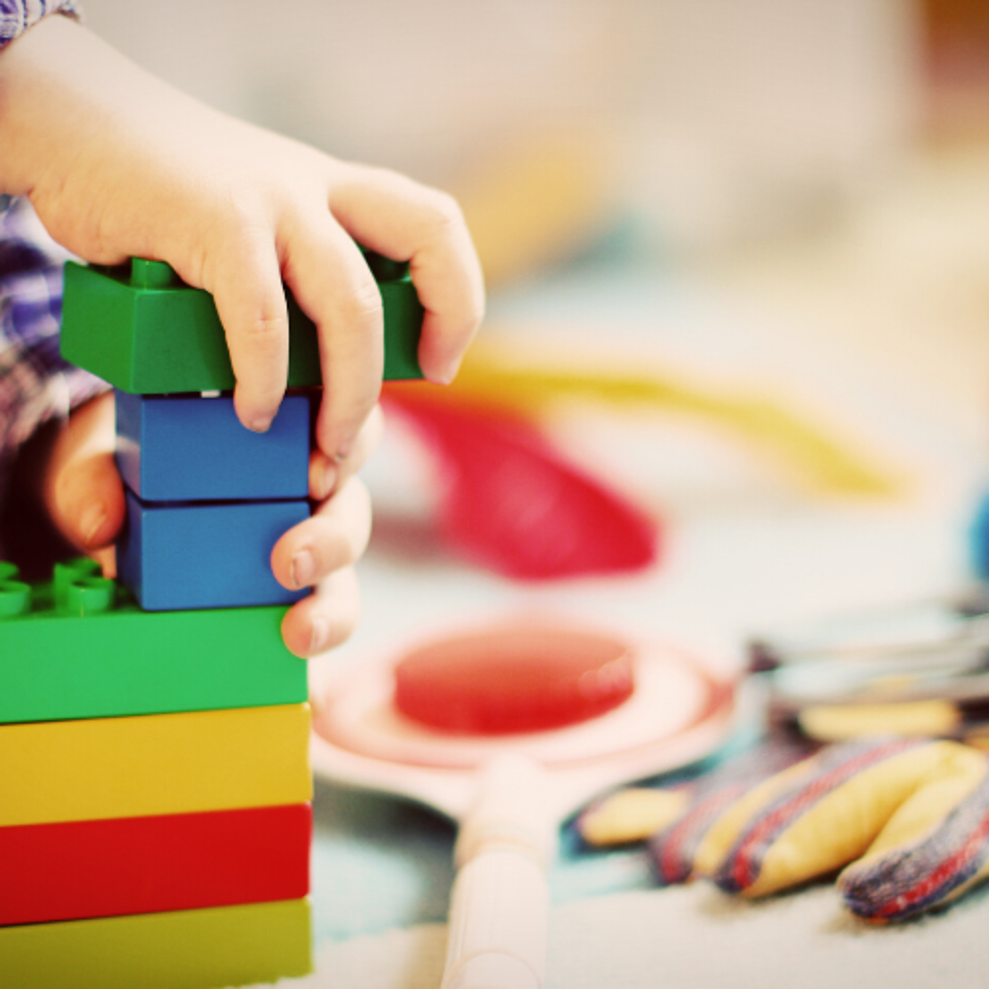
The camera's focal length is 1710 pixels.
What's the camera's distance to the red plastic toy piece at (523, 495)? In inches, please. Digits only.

23.4

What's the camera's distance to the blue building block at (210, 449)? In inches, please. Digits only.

12.7

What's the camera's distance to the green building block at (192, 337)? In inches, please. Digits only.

12.4

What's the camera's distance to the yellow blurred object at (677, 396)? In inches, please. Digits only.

24.9

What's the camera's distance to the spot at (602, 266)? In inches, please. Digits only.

25.3

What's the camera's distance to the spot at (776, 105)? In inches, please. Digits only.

25.4

